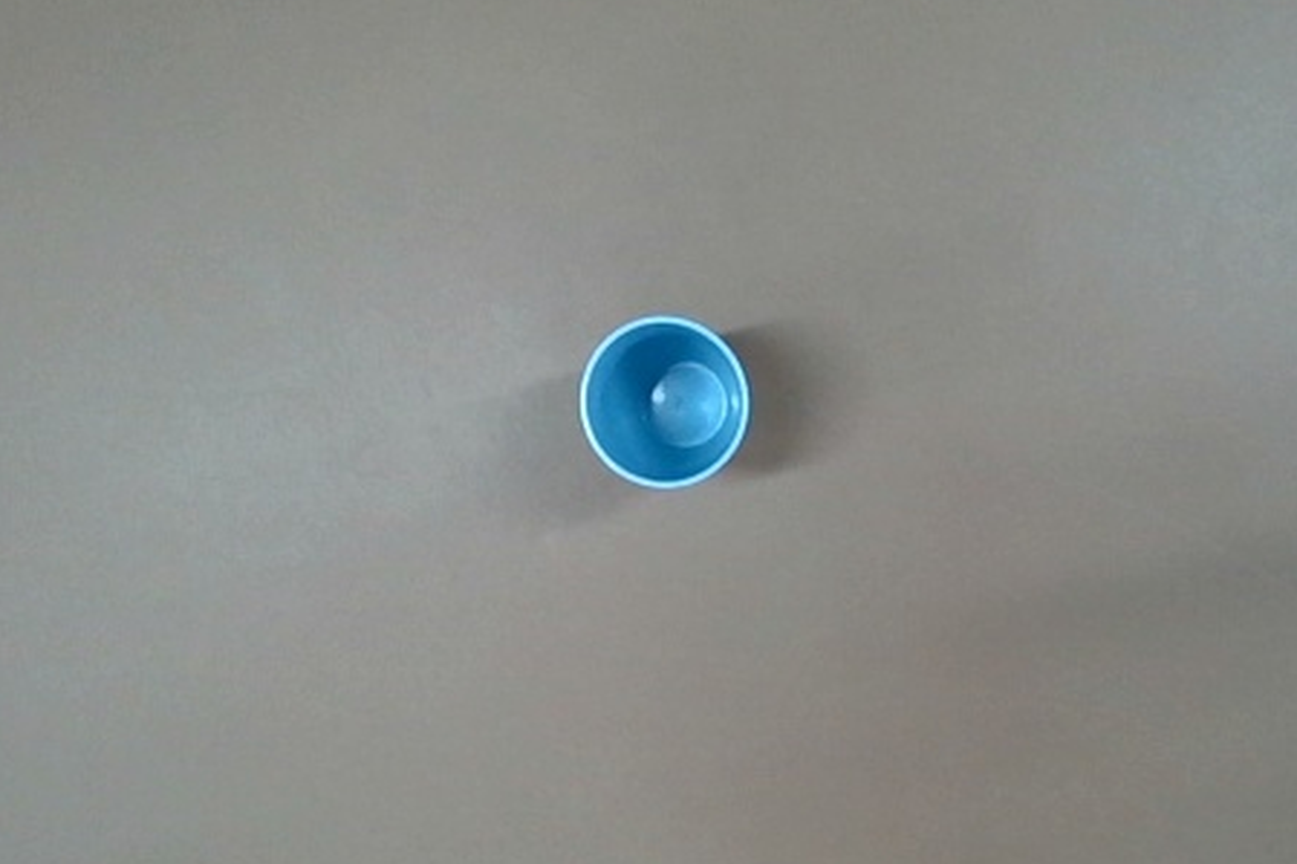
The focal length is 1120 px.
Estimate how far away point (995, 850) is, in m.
0.648
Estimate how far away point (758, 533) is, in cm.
62.4
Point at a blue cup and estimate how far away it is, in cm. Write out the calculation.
Position in the image: (668, 397)
Opposite edges: (665, 319), (665, 486)
Apparent span = 486 − 319 = 167 px
True span ≈ 8.2 cm
Depth = focal length × true span / apparent span = 1120 × 8.2 / 167 = 55.0 cm
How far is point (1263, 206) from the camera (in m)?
0.595
